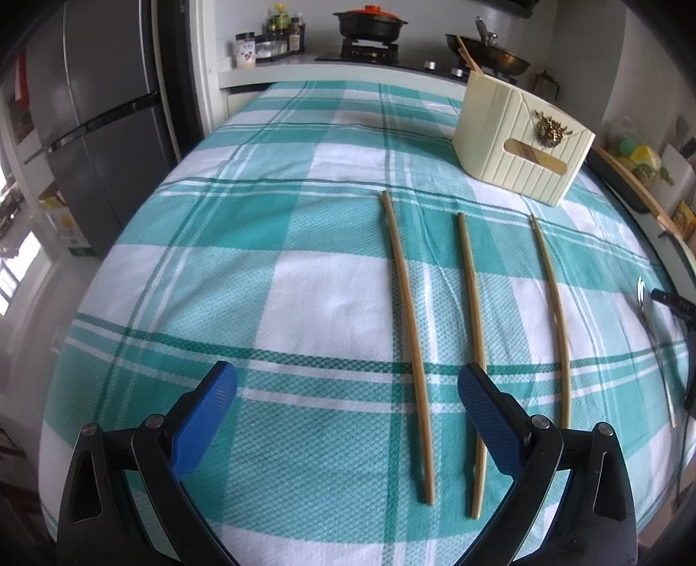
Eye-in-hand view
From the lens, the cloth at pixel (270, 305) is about 16 centimeters away.
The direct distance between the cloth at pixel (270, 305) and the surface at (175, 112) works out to 74 centimeters.
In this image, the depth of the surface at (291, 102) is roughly 42 centimeters.
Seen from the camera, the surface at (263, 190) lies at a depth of 23 centimeters.
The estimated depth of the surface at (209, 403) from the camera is 8 centimeters.
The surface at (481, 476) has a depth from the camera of 10 centimeters.
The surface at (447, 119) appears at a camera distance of 42 centimeters.
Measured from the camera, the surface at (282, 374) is 14 centimeters away.
